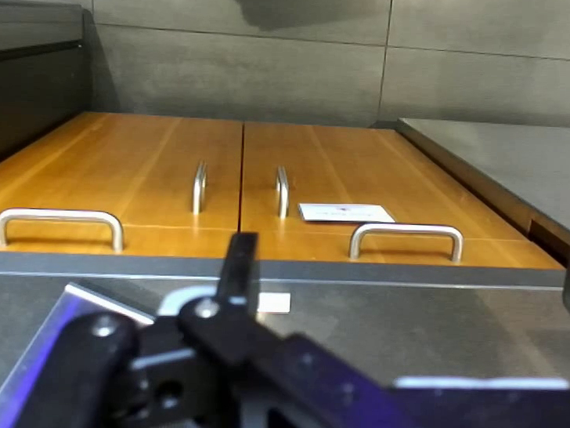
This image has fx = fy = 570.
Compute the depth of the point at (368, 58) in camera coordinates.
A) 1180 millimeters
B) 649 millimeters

A)

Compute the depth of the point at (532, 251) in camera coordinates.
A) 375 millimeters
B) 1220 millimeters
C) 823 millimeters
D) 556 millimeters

D)

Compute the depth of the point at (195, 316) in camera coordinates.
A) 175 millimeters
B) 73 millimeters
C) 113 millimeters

C)

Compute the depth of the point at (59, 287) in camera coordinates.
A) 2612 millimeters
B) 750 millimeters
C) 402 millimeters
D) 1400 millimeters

C)

